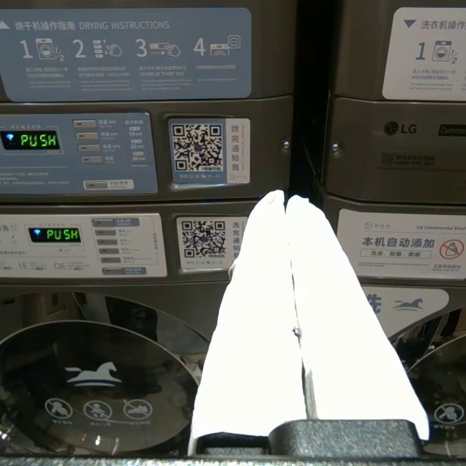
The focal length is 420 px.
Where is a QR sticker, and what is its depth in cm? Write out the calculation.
Pixel: (195, 136)
Endpoints: (173, 147), (222, 147)
Size in the image = 222 − 173 = 49 px
Actual size ≈ 6.2 cm
Distance = focal length × actual size / size in the image = 420 × 6.2 / 49 = 53.1 cm
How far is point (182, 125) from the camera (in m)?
0.521
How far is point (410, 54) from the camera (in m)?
0.470
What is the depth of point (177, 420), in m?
0.833
